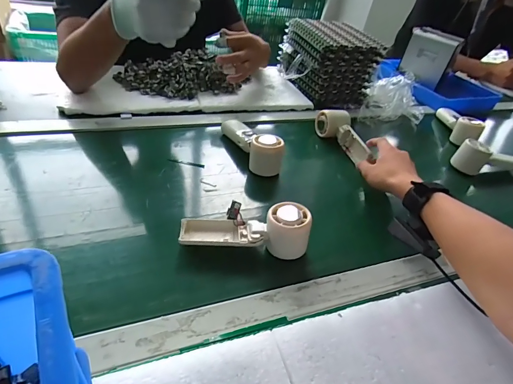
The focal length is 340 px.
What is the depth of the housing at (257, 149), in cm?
61.1
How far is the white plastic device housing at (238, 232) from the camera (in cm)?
44.0
